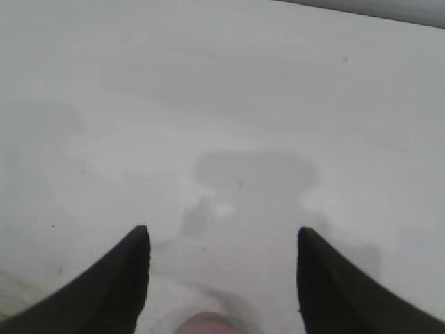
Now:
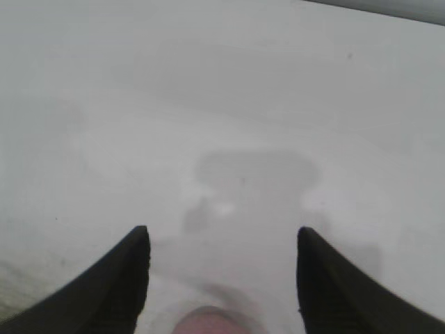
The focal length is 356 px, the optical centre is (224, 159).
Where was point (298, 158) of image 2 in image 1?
[297, 160]
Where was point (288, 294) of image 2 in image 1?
[288, 298]
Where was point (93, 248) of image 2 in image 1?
[90, 253]
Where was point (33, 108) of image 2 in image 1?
[30, 113]
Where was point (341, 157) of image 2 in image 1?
[340, 159]
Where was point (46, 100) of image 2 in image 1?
[44, 105]
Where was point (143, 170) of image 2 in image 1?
[141, 174]
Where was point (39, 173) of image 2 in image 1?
[36, 178]
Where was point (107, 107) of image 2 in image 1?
[104, 111]
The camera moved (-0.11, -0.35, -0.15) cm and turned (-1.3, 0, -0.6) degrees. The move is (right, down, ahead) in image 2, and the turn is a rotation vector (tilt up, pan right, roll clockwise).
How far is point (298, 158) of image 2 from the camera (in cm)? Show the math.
Match in image 1: (297, 160)
Lens distortion: small
With the camera's turn undone = (297, 160) rotated by (1.3, 0, 0.6) degrees = (297, 153)
Shift in y = 153 - 158 = -5 px, too small to triangulate
Depth by eye ≈ 23.3 cm
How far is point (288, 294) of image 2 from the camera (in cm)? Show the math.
Match in image 1: (288, 298)
Lens distortion: small
With the camera's turn undone = (288, 298) rotated by (1.3, 0, 0.6) degrees = (286, 289)
Shift in y = 289 - 294 = -5 px, too small to triangulate
Depth by eye ≈ 22.0 cm
